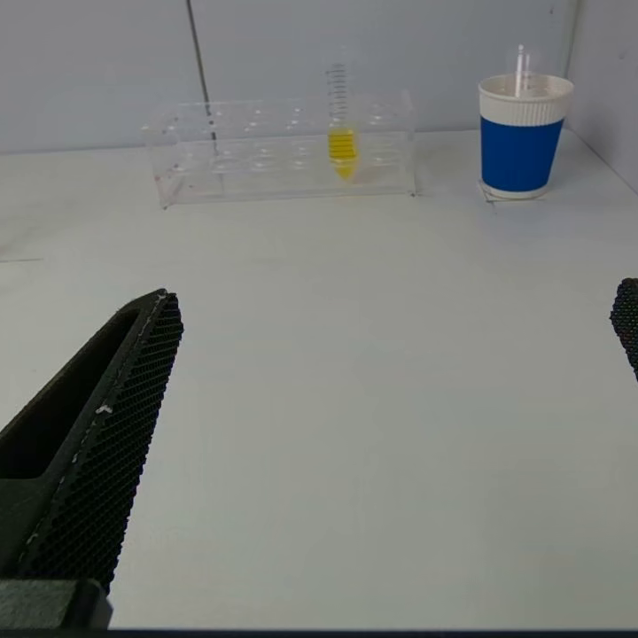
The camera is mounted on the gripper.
Could you tell me whether the cup at pixel (523, 107) would fit into a gap 0.1m wide? (Y/N)
=> Y
Give me a length estimate for the cup at pixel (523, 107).
=> 0.107m, roughly.
Can you tell how far the cup at pixel (523, 107) is from the camera?
=> Looks like 0.455m.
